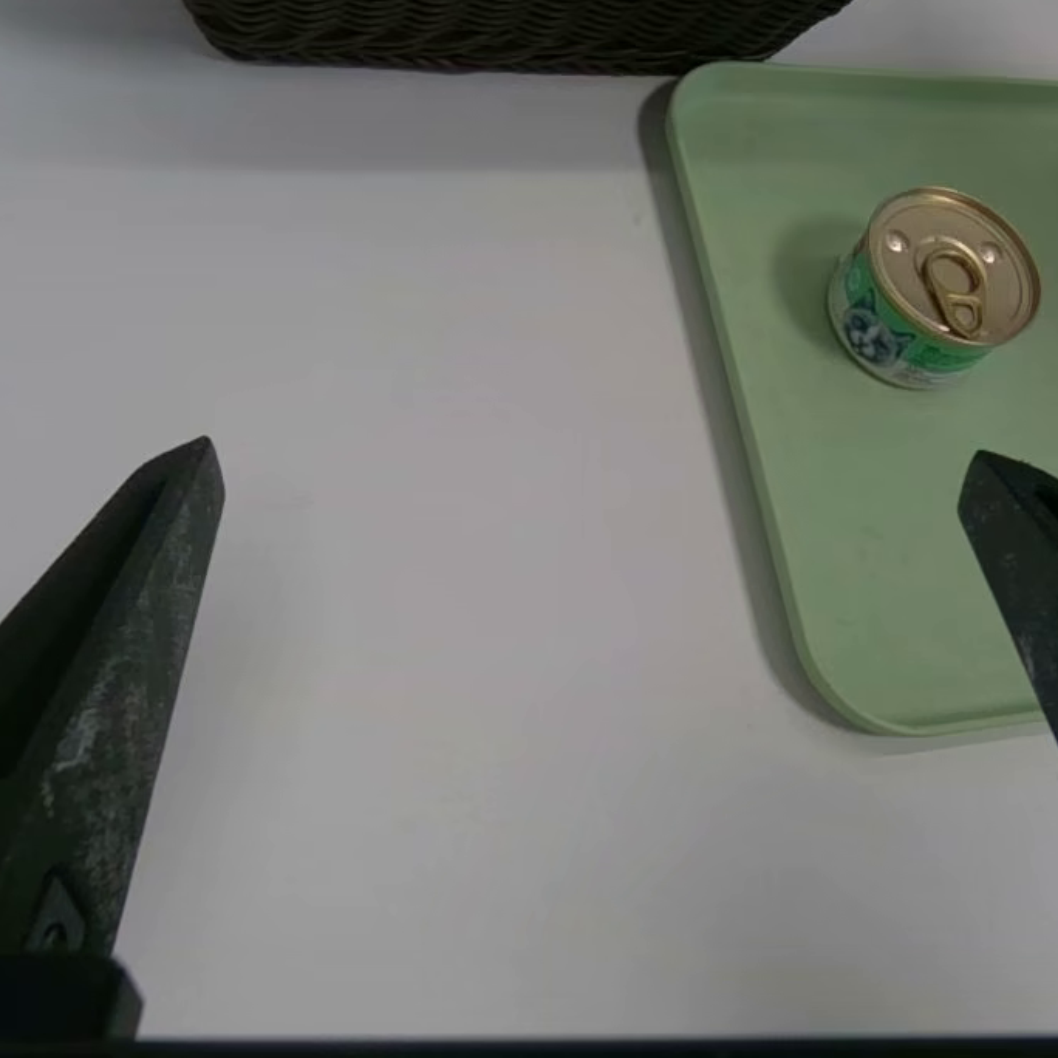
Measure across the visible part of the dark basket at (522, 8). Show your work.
Physical size ≈ 23.4 cm
Edges: (189, 9), (839, 9)
Size in pixels = 839 - 189 = 650 px
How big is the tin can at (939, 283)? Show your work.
Physical size ≈ 7.3 cm
Edges: (878, 376), (990, 209)
Size in pixels = √((990 - 878)² + (376 - 209)²) = 201 px
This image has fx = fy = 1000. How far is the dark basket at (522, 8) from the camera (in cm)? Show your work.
Distance from the camera = focal length × physical size / size in pixels = 1000 × 23.4 / 650 = 36.0 cm
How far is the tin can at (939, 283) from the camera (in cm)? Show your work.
Distance from the camera = focal length × physical size / size in pixels = 1000 × 7.3 / 201 = 36.3 cm
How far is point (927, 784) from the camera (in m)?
0.306
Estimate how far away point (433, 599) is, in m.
0.296
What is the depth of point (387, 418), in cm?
31.7
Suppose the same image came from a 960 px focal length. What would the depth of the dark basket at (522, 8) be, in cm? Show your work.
Distance from the camera = focal length × physical size / size in pixels = 960 × 23.4 / 650 = 34.6 cm
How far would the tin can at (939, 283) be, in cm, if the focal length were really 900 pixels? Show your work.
Distance from the camera = focal length × physical size / size in pixels = 900 × 7.3 / 201 = 32.7 cm
